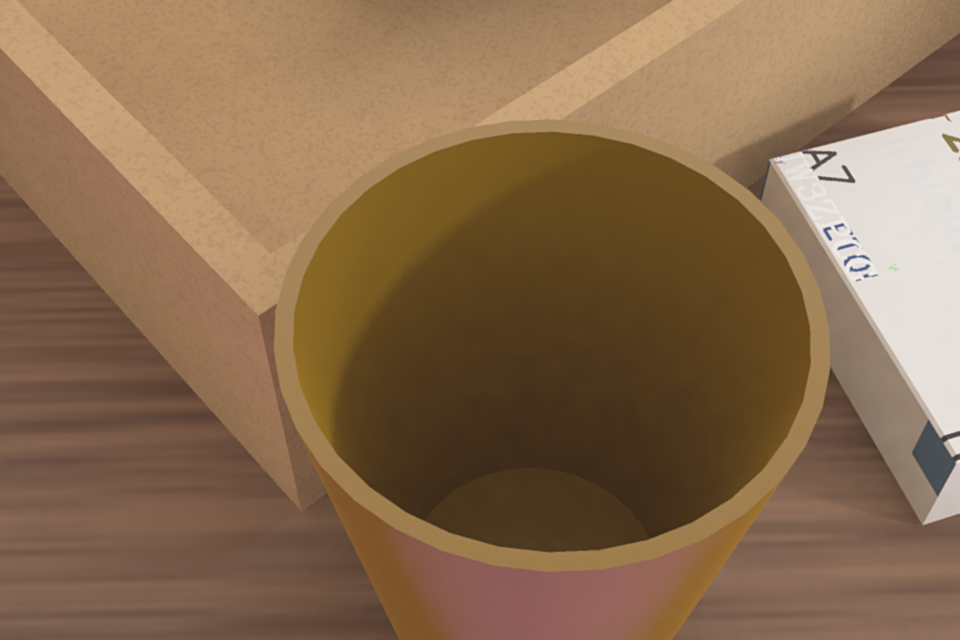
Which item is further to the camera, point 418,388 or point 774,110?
point 774,110

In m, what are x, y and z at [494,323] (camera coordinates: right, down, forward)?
(0.003, 0.001, 0.278)

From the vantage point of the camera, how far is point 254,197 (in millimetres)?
363

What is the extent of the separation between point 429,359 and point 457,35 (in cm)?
15.4

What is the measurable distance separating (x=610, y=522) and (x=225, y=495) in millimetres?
88

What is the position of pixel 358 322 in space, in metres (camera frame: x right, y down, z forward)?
(-0.022, 0.000, 0.250)

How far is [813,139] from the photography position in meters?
0.380

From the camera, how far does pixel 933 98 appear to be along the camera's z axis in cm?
38.9

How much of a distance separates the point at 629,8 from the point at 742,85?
89 millimetres

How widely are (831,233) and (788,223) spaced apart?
16mm

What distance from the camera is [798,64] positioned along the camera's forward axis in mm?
342

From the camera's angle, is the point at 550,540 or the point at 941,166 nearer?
the point at 550,540

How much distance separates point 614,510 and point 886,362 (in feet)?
0.226

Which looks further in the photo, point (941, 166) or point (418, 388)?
point (941, 166)

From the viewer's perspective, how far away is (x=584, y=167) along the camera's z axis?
0.249m

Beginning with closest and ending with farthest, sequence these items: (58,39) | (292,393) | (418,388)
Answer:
(292,393)
(418,388)
(58,39)

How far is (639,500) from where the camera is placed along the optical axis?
0.302 m

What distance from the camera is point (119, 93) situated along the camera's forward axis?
386 millimetres

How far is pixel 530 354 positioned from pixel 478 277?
0.087ft

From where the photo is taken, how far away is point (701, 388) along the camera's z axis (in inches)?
10.42

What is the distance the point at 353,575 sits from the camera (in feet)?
0.991

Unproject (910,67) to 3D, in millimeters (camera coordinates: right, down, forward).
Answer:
(124, -73, 396)

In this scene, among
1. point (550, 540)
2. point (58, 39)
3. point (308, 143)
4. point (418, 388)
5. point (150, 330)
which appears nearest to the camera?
point (418, 388)
